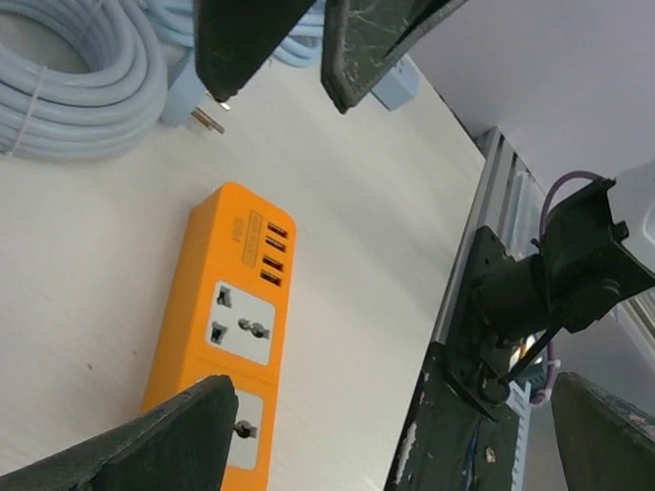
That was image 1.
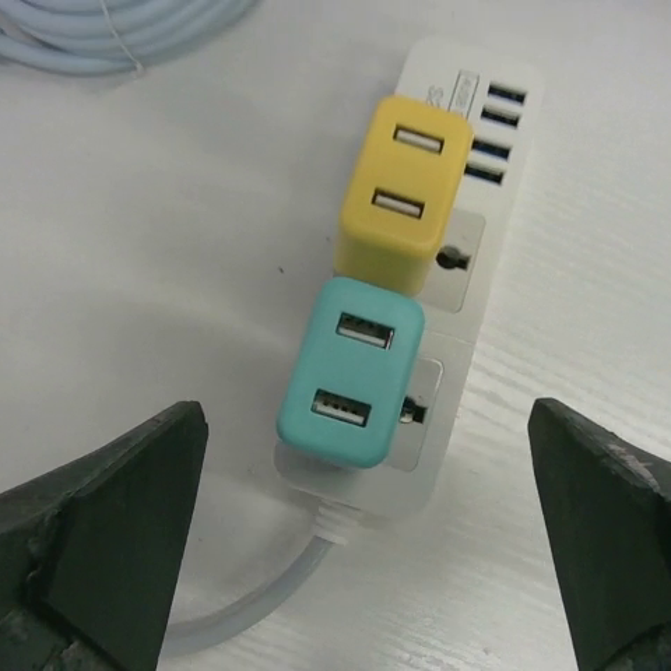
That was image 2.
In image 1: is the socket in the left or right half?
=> Left.
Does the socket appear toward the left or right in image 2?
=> Right.
